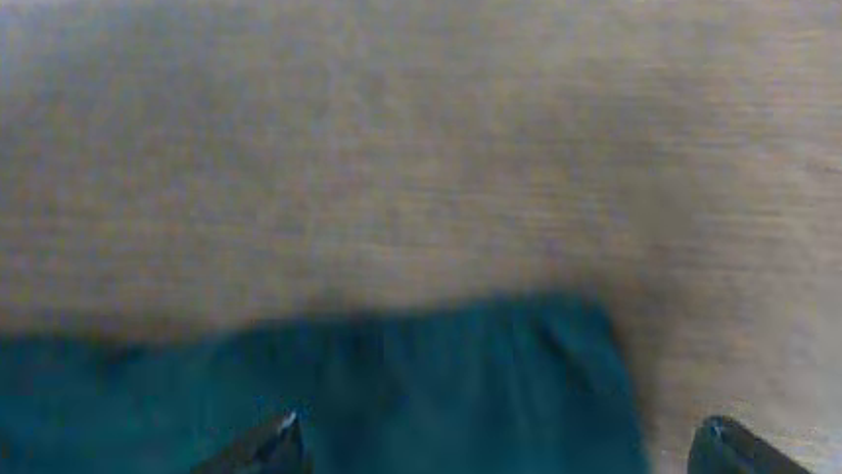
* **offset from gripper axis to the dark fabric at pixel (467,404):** Left 0.7 cm, down 2.6 cm.
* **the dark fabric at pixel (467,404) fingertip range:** 4.7 cm.
